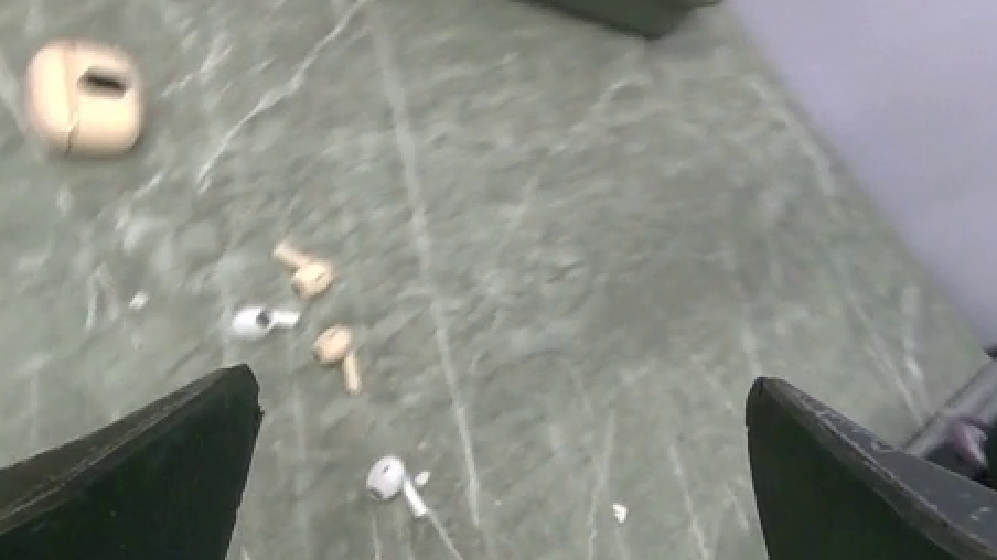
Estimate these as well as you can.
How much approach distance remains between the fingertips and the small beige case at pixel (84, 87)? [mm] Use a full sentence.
The forward distance from the fingertips along the approach axis to the small beige case at pixel (84, 87) is 220 mm.
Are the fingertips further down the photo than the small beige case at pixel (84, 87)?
Yes.
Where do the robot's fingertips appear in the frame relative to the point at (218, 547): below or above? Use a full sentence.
The robot's fingertips appear above the point at (218, 547) in the frame.
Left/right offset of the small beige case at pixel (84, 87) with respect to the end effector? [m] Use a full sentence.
Centering the tool tip on the small beige case at pixel (84, 87) calls for a sideways translation of 0.192 m to the left.
